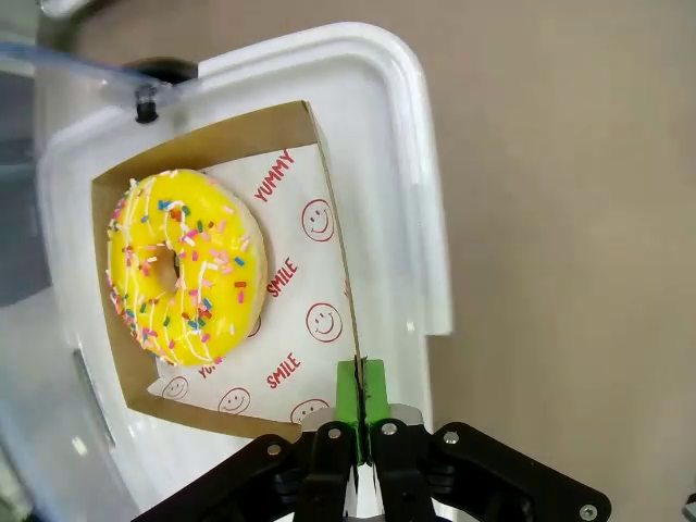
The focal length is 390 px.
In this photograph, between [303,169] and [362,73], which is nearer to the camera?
[303,169]

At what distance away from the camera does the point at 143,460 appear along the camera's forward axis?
313mm

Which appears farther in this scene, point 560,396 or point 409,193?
point 560,396

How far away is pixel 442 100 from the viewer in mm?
211

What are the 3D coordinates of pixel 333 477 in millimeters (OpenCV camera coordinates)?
(-3, 49, 81)

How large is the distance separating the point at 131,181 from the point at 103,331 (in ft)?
0.570

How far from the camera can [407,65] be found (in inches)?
7.34

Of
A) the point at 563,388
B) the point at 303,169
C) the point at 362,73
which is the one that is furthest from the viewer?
the point at 563,388

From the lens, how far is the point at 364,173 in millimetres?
221

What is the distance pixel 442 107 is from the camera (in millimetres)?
212

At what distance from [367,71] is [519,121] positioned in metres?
0.093

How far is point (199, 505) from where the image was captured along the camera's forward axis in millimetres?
75

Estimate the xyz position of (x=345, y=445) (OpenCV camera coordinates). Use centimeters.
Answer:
(0.0, 4.6, 9.4)

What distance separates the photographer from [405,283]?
0.730ft

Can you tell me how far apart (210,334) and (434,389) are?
15.5 centimetres

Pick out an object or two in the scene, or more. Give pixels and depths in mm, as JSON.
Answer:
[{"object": "yellow donut", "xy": [186, 265], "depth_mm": 158}, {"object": "card boat", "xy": [315, 218], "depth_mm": 169}]

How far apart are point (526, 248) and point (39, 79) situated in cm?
43.4

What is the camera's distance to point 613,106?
192 mm
